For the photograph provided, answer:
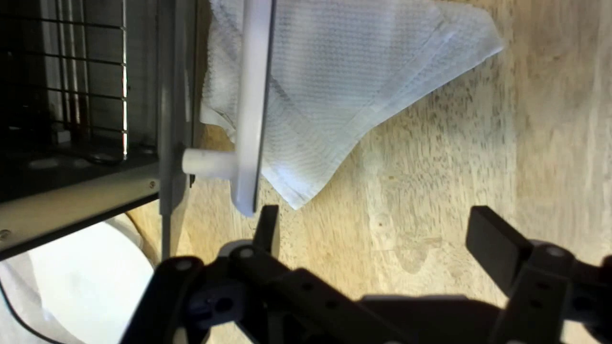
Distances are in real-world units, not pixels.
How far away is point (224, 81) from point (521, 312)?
0.974 feet

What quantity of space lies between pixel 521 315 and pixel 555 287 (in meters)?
0.019

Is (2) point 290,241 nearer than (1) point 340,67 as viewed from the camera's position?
No

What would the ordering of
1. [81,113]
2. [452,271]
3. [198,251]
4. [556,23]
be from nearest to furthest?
[556,23]
[81,113]
[452,271]
[198,251]

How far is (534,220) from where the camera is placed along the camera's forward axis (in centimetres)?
30.8

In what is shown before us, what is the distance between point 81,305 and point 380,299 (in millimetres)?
469

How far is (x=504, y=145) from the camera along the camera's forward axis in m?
0.298

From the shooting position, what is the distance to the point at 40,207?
0.662ft

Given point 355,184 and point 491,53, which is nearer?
point 491,53

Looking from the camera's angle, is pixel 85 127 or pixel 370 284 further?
pixel 370 284

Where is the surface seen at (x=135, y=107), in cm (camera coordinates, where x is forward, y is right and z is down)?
(27.6, -13.7, -5.3)

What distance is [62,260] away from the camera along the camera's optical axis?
422 mm

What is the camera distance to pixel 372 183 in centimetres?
32.9

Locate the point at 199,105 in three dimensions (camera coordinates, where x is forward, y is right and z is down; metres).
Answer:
(0.335, -0.104, -0.066)

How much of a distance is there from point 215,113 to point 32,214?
6.84 inches

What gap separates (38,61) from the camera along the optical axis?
28.1cm

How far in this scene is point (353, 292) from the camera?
361 millimetres

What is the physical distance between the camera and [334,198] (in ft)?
1.117

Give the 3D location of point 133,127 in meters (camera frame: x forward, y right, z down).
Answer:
(0.284, -0.142, -0.038)

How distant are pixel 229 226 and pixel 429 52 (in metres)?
0.253

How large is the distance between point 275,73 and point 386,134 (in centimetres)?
11.2

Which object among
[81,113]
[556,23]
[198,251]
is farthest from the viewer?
[198,251]

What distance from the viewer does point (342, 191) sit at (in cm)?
33.7
